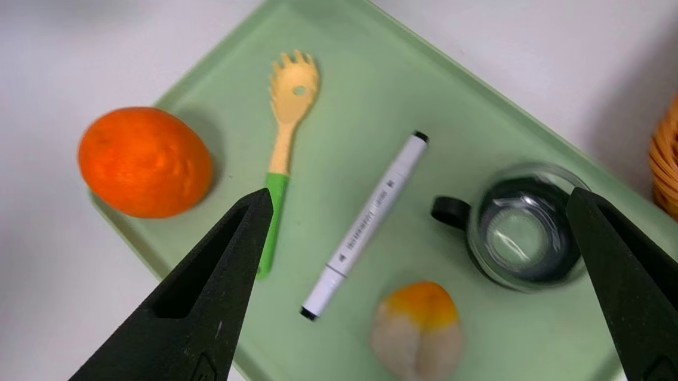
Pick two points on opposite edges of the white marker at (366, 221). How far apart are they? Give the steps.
Actual size ≈ 15.3 cm
Edge pixels: (306, 317), (423, 134)
Size in the image = √((423 − 306)² + (317 − 134)²) = 217 px
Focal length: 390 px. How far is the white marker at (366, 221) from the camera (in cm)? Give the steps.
Distance = focal length × actual size / size in the image = 390 × 15.3 / 217 = 27.5 cm
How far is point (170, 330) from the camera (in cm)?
7.0
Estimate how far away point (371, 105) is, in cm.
30.6
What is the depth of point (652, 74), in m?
0.296
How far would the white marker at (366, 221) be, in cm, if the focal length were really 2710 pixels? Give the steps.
Distance = focal length × actual size / size in the image = 2710 × 15.3 / 217 = 191.1 cm
